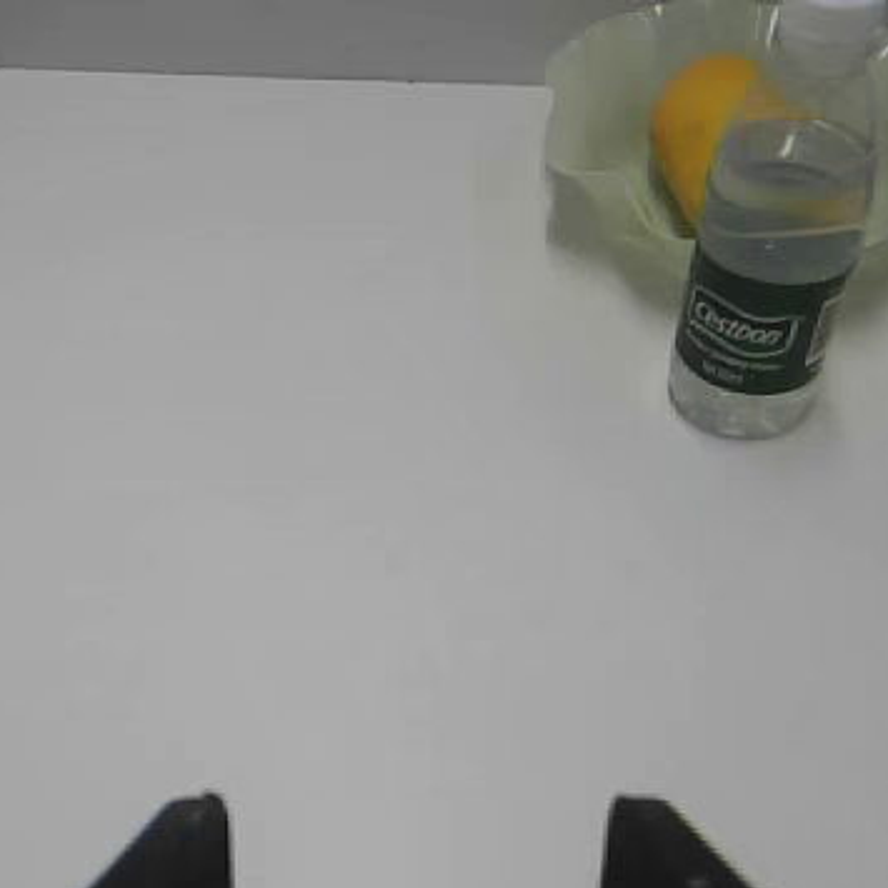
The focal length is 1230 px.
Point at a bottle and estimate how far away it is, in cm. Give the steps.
Location: (794, 163)
Opposite edges: (707, 198), (861, 230)
Apparent size = √((861 − 707)² + (230 − 198)²) = 157 px
Physical size ≈ 5.4 cm
Depth = focal length × physical size / apparent size = 1230 × 5.4 / 157 = 42.3 cm
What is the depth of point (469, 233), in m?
0.59
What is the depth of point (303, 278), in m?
0.57
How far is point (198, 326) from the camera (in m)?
0.55
